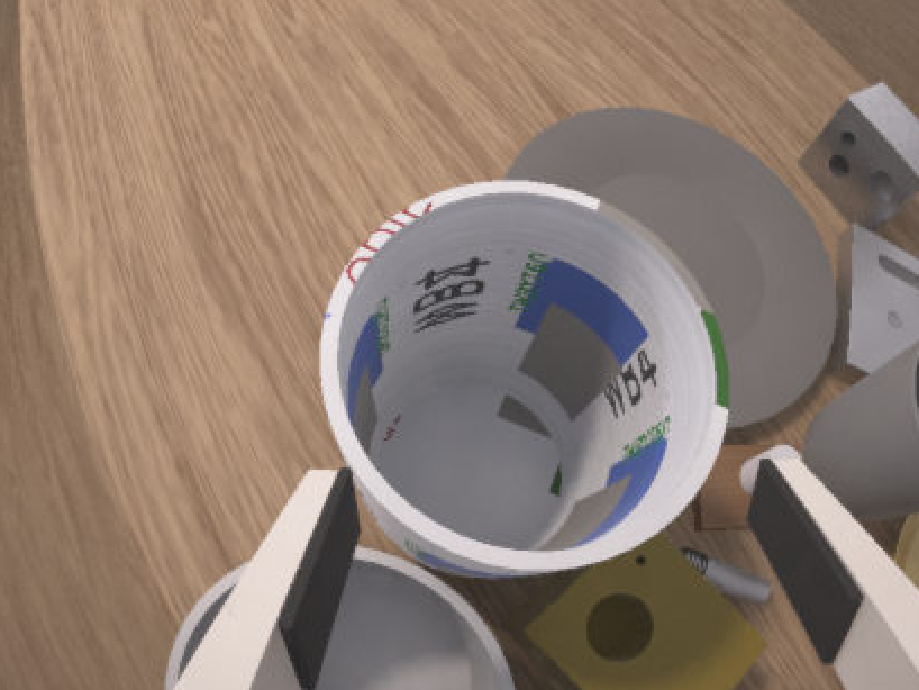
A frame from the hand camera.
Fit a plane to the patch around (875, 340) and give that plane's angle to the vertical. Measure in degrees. 90
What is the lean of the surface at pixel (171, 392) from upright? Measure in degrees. 90
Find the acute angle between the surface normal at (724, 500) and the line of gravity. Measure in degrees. 0
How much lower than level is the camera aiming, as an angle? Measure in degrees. 66
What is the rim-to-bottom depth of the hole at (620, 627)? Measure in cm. 2
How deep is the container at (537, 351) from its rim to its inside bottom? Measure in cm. 14
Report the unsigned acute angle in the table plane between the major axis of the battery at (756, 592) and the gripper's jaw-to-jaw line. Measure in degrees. 25
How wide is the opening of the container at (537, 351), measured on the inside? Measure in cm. 9
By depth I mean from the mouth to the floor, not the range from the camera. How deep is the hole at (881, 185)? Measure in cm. 1
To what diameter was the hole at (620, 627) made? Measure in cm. 3
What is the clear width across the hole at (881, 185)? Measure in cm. 2
